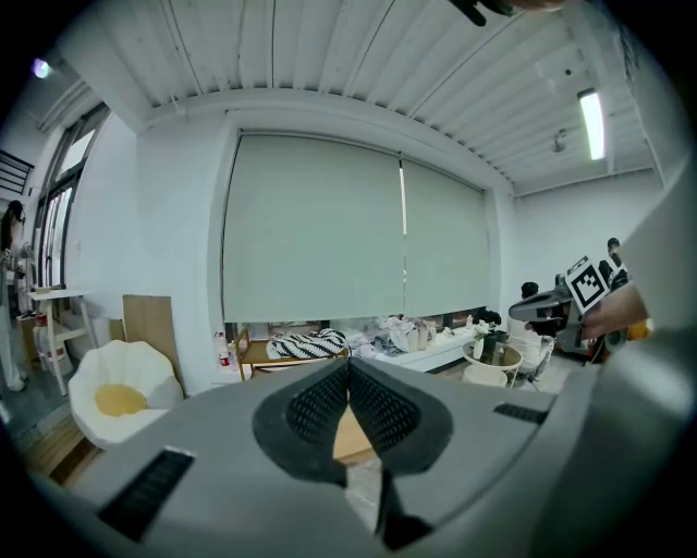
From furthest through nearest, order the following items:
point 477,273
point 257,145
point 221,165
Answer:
point 477,273 → point 257,145 → point 221,165

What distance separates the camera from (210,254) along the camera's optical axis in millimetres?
1027

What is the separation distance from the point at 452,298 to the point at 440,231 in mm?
862

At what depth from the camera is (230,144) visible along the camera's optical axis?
3.354 ft

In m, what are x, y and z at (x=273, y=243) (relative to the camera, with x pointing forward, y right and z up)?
(1.305, -0.629, 0.304)

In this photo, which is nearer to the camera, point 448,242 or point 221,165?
point 221,165

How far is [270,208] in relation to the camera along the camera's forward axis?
4.194 feet

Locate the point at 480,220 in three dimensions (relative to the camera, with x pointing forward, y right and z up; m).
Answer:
(2.091, 2.064, 0.921)

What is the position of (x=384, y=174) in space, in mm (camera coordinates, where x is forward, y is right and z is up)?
(1571, 389, 1121)

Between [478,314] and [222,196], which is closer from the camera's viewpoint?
[222,196]

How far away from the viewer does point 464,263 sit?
1971 mm

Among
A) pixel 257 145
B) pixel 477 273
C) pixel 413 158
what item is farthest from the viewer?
pixel 477 273

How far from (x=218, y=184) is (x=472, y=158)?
2968 millimetres

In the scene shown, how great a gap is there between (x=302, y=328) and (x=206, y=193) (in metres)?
1.423

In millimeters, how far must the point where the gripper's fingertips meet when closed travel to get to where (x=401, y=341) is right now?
1562

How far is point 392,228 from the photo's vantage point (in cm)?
161.9

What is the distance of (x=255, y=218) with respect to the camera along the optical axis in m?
1.248

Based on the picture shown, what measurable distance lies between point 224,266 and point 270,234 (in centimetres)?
47.5

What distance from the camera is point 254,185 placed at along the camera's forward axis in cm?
122.4

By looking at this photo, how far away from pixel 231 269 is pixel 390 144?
204.3cm

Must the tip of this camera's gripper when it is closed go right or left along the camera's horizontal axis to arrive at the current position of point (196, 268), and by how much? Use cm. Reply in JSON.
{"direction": "left", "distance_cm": 112.6}

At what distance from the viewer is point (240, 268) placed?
1234 millimetres

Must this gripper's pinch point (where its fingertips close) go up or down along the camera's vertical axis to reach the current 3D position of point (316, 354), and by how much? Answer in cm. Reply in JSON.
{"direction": "down", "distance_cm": 39.1}

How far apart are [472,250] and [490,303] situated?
97.3cm

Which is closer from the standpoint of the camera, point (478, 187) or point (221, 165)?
point (221, 165)

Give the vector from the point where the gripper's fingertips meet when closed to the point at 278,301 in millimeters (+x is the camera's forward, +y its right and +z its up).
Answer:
(1225, -606, -133)

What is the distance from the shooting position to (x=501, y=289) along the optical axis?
79.62 inches
